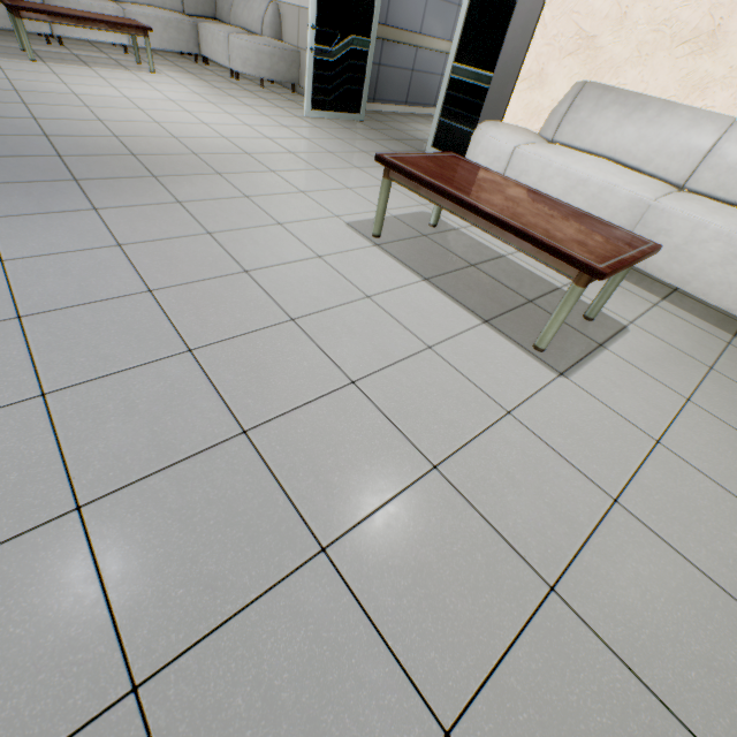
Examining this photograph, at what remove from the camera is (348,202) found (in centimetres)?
316

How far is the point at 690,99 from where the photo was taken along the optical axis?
2.95 m

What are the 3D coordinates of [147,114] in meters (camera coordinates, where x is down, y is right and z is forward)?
(-2.74, -2.38, 3.97)

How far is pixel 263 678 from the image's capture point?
0.86 m

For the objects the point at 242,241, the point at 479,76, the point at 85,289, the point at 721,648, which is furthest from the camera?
the point at 479,76

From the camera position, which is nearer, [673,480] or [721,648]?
[721,648]

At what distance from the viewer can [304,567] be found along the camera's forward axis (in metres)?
1.05

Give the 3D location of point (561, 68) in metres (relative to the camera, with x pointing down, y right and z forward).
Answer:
(-2.87, 1.84, 3.52)

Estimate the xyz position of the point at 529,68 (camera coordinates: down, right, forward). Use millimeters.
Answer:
(-3032, 1624, 3725)

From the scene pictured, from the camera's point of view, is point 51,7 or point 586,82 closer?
point 586,82

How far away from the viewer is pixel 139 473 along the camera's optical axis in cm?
115

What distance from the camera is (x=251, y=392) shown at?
1469 millimetres

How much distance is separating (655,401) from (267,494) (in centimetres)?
196

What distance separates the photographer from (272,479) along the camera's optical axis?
1.22 metres

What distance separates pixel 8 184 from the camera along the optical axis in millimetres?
2324

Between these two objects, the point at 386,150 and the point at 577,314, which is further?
the point at 386,150

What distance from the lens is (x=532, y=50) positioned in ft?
12.0

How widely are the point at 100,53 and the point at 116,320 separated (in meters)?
7.28

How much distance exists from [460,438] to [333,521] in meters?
0.62

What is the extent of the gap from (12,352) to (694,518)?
8.79ft

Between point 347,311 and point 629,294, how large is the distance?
7.48ft

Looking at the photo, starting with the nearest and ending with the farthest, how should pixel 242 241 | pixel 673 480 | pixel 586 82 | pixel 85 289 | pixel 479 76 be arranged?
pixel 673 480 < pixel 85 289 < pixel 242 241 < pixel 586 82 < pixel 479 76

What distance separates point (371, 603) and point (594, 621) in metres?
0.67
